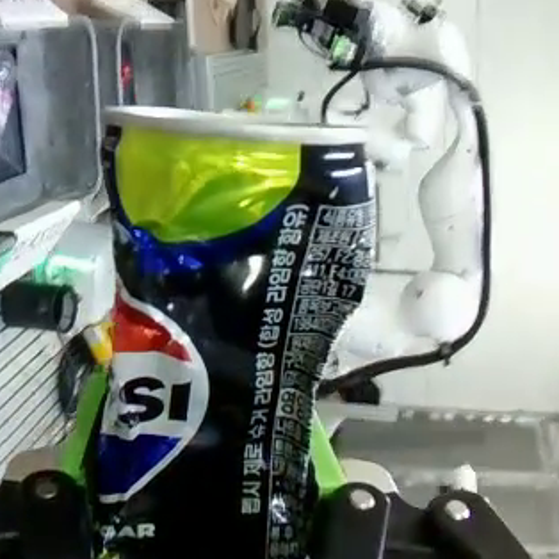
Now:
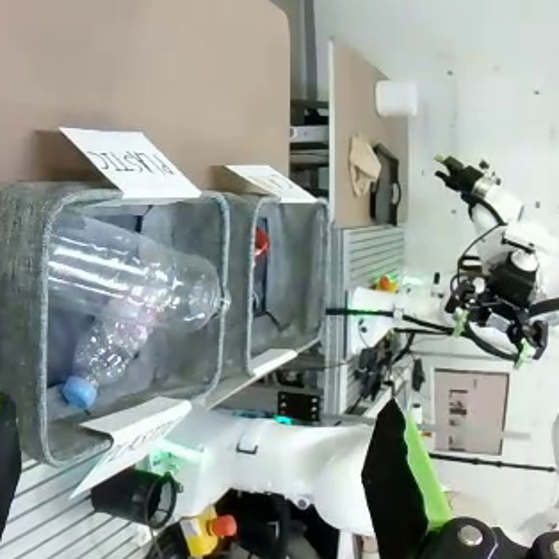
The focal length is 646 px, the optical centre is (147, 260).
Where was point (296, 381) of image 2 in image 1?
hidden
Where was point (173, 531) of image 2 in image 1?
[78, 341]
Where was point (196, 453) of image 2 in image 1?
[89, 263]
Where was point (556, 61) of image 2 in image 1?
out of view
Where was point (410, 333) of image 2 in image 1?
hidden
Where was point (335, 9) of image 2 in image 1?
out of view
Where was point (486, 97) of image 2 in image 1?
out of view
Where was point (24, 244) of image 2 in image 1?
out of view
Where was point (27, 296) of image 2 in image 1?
out of view
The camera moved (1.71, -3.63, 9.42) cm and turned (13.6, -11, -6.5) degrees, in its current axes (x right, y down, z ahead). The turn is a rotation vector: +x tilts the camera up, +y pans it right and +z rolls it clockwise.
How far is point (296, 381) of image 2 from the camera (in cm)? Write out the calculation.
Match in image 1: hidden, so can't triangulate
Estimated depth ≈ 216.7 cm
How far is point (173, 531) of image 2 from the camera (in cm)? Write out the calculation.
Match in image 1: (78, 341)
Lens distortion: too large to triangulate
Estimated depth ≈ 108.0 cm
